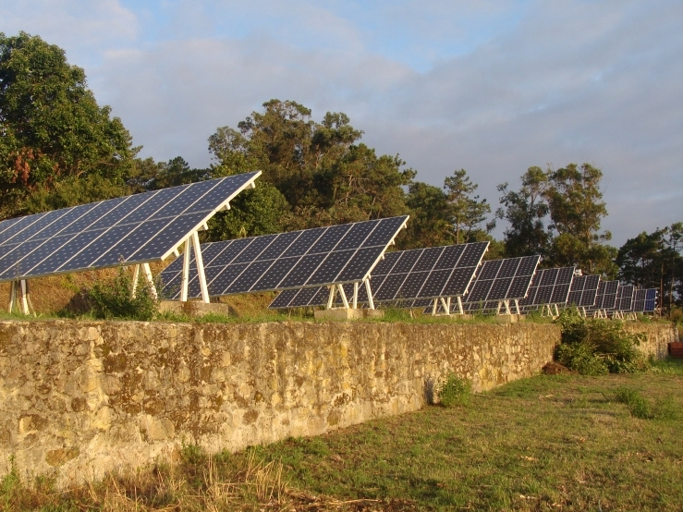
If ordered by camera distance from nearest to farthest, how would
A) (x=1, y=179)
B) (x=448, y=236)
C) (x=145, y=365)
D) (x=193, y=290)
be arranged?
1. (x=145, y=365)
2. (x=193, y=290)
3. (x=1, y=179)
4. (x=448, y=236)

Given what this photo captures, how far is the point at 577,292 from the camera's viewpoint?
47298 millimetres

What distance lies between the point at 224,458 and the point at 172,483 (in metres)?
1.44

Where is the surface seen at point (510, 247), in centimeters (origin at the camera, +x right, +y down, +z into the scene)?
(1289, -67, 6067)

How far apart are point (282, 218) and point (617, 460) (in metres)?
30.9

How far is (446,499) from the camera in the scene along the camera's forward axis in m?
6.43

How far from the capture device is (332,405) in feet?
33.3

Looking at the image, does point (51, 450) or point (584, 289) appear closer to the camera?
point (51, 450)

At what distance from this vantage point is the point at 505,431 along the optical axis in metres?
9.82

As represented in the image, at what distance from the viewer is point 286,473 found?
7477 millimetres

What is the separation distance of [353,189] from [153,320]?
1456 inches

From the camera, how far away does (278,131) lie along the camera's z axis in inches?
1996

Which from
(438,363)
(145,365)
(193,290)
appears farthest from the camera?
(193,290)

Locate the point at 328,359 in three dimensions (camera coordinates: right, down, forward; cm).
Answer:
(-17, 135, 1021)

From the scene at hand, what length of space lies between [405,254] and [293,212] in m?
12.8

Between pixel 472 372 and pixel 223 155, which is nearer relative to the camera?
pixel 472 372

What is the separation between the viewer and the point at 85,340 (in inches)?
274

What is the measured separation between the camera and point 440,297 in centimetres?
2552

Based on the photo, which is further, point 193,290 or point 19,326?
point 193,290

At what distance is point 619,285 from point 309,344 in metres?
44.8

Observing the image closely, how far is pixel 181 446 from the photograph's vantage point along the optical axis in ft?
25.5

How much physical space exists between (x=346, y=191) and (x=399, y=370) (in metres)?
33.6

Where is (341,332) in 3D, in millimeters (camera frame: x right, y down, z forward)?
(-5, 1024, 10511)
